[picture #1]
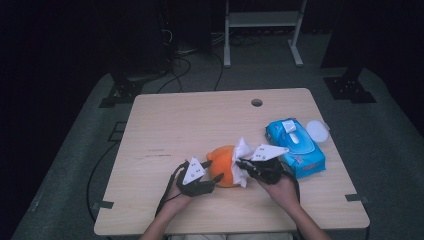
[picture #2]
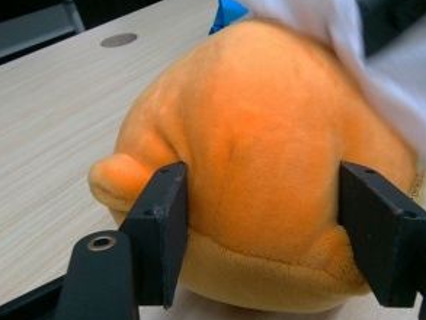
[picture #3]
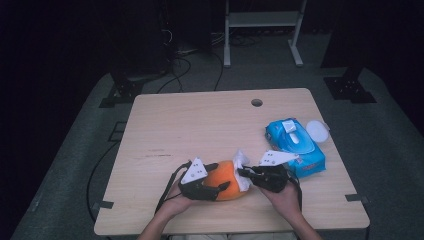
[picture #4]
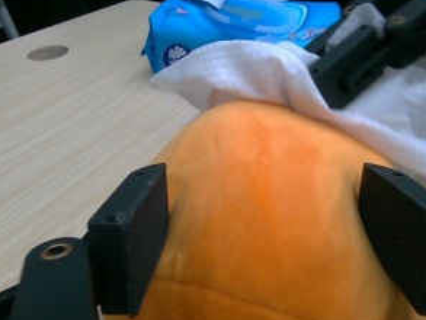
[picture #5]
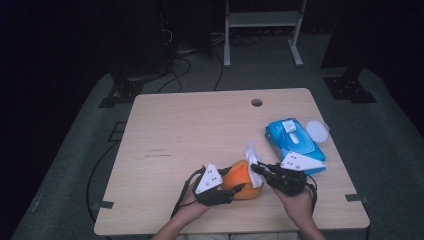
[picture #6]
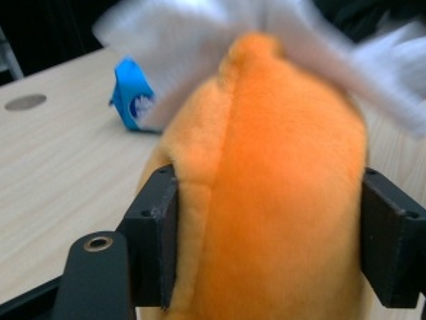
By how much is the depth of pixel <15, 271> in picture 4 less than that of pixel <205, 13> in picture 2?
29 cm.
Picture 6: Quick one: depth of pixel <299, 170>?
9 cm.
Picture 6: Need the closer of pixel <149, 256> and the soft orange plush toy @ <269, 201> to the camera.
Pixel <149, 256>.
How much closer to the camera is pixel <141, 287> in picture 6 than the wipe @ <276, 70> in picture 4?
5 cm.
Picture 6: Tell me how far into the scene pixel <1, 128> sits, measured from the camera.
38 cm.
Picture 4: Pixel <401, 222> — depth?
7 cm.
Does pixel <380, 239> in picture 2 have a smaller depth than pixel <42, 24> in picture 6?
Yes.
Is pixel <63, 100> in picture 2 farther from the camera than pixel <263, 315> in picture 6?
Yes.
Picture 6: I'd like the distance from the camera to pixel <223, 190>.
8 cm.
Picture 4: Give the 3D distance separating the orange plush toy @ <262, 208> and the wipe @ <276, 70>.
6 cm.
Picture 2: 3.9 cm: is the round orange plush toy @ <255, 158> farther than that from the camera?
Yes.
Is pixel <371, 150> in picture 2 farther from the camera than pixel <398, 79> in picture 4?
No.
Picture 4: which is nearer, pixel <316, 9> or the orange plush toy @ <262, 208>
The orange plush toy @ <262, 208>.
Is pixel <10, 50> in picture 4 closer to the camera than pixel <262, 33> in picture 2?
No.
